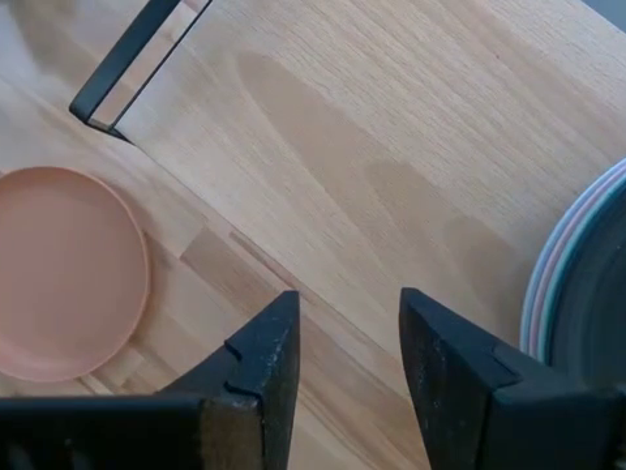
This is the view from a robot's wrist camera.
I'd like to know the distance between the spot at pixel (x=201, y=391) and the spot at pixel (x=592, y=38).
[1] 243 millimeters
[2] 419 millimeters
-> [1] 243 millimeters
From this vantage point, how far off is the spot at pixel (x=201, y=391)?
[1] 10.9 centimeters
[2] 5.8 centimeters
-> [2] 5.8 centimeters
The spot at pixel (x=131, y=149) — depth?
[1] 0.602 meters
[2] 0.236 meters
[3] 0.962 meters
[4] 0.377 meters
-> [4] 0.377 meters
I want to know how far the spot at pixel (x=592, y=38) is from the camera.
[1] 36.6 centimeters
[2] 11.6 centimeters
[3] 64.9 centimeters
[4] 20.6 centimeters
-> [4] 20.6 centimeters
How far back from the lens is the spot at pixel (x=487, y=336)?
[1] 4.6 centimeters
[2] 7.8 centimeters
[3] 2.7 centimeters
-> [2] 7.8 centimeters
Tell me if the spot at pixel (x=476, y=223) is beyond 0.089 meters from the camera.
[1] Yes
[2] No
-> [1] Yes
